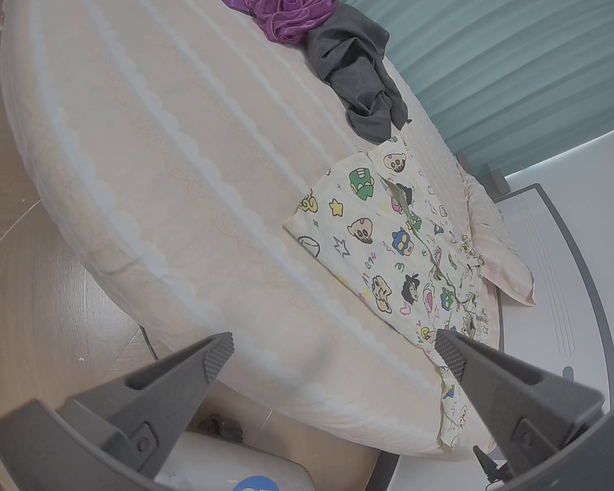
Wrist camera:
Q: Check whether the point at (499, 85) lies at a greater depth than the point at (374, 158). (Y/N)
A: Y
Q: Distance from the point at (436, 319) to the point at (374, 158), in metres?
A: 0.310 m
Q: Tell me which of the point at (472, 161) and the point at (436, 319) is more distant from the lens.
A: The point at (472, 161)
